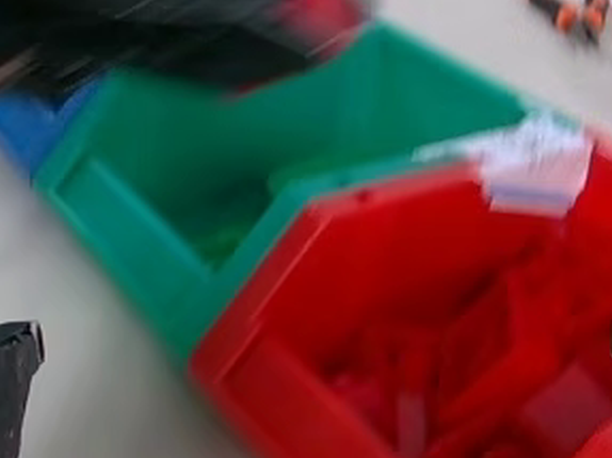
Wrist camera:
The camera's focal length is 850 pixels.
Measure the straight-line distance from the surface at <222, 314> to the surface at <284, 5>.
Around 10.2 cm
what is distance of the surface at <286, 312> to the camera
Around 25.4 cm
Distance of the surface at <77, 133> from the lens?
Around 32.0 cm
